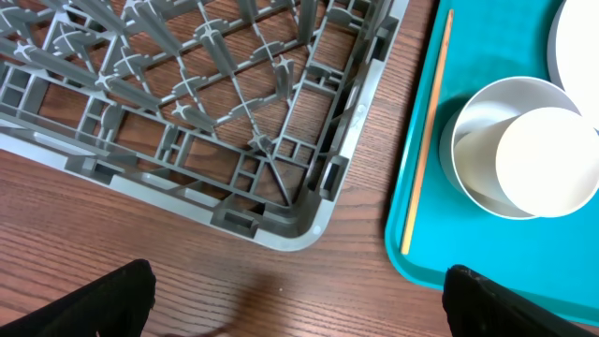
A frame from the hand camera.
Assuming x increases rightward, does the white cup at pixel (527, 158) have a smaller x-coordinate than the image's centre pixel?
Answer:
No
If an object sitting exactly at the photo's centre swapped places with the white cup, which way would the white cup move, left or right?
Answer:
Left
